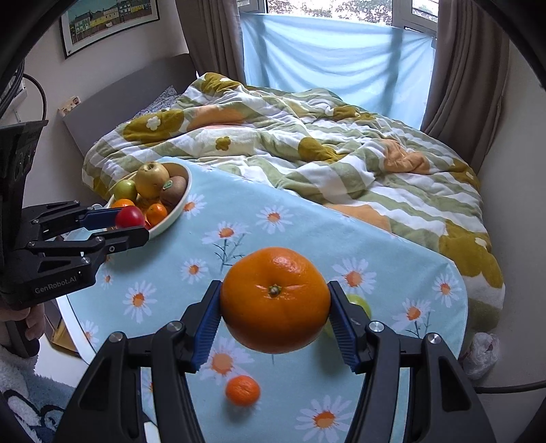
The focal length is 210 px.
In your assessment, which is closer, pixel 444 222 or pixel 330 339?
pixel 330 339

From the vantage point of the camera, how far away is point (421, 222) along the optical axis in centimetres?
46.0

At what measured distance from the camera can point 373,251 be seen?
27.4 cm

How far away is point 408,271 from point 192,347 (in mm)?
289

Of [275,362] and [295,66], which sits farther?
[295,66]

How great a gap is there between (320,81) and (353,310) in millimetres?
1530

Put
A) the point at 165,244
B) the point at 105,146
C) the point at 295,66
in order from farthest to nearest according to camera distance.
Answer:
1. the point at 295,66
2. the point at 105,146
3. the point at 165,244

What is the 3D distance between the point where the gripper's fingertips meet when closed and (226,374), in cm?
15.0

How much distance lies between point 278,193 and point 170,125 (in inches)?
31.95

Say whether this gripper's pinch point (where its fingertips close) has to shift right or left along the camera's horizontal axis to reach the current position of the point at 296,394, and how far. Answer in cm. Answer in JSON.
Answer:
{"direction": "right", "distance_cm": 2.3}

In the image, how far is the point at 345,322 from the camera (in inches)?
3.15

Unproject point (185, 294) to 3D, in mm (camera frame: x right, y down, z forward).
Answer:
(-117, 83, 254)

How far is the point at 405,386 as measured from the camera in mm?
160

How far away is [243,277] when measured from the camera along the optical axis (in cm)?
9.9

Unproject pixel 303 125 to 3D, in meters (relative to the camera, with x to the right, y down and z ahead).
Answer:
(0.124, -0.440, 0.775)

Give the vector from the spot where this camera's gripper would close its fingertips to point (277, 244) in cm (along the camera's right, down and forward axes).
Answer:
(0.5, -2.0, 16.3)

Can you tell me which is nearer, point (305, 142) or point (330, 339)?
point (330, 339)

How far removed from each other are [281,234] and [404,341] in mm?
244

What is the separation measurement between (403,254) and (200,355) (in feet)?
0.971

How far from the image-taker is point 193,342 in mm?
69

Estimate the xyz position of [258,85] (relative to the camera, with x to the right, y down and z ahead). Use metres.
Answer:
(-0.123, -1.175, 1.366)

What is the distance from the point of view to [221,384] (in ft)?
0.609

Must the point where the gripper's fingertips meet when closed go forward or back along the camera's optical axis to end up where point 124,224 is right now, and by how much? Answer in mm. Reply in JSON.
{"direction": "forward", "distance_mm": 22}

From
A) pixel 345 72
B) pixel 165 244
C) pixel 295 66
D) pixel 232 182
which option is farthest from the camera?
pixel 295 66

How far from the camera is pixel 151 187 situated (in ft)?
1.076

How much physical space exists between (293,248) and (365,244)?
10.6 centimetres

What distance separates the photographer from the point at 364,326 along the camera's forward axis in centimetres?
7.5
